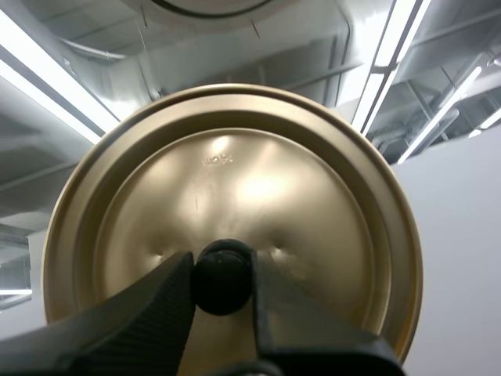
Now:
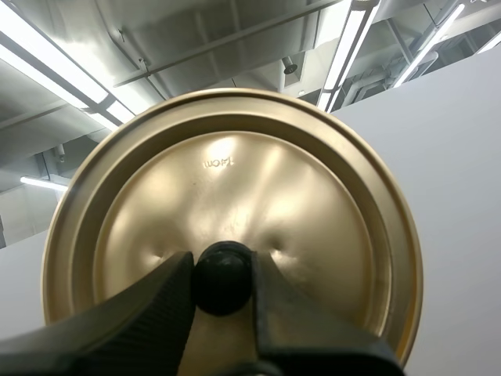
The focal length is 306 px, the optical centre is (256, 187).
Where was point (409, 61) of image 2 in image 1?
[429, 117]
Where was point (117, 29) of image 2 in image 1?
[157, 90]
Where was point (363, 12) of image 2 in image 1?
[382, 75]
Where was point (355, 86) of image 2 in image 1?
[377, 140]
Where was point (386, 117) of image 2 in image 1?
[404, 184]
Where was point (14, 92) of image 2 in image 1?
[61, 143]
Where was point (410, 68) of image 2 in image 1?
[431, 124]
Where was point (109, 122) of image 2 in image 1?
hidden
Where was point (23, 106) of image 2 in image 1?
[67, 156]
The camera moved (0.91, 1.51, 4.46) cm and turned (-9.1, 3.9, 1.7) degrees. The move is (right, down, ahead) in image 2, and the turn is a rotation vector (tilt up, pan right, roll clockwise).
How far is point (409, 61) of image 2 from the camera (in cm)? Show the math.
Match in image 1: (429, 117)
Lens distortion: small
Corrected for the turn = (429, 117) rotated by (9.1, -3.9, -1.7) degrees = (408, 62)
Shift in x = 408 - 409 = -1 px, too small to triangulate
Estimated depth ≈ 388.6 cm
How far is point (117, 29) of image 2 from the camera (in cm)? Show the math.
Match in image 1: (157, 90)
Lens distortion: small
Corrected for the turn = (157, 90) rotated by (9.1, -3.9, -1.7) degrees = (122, 33)
Shift in x = 122 - 117 = 5 px, too small to triangulate
Estimated depth ≈ 183.3 cm
